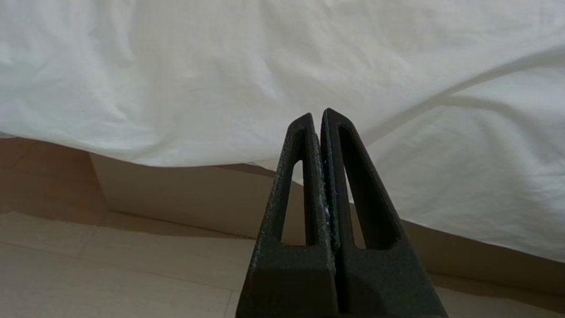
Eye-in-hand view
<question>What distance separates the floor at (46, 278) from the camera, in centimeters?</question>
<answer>Approx. 83.5 centimeters</answer>
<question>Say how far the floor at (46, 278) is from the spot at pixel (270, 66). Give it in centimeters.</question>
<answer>Approx. 69.2 centimeters</answer>
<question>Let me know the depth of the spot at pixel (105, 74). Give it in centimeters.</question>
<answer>Approx. 50.5 centimeters</answer>
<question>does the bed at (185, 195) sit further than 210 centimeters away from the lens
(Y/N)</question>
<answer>N</answer>
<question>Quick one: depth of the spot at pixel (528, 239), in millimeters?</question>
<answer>Approx. 543 millimeters</answer>
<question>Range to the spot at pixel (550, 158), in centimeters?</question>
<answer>Approx. 46.8 centimeters</answer>
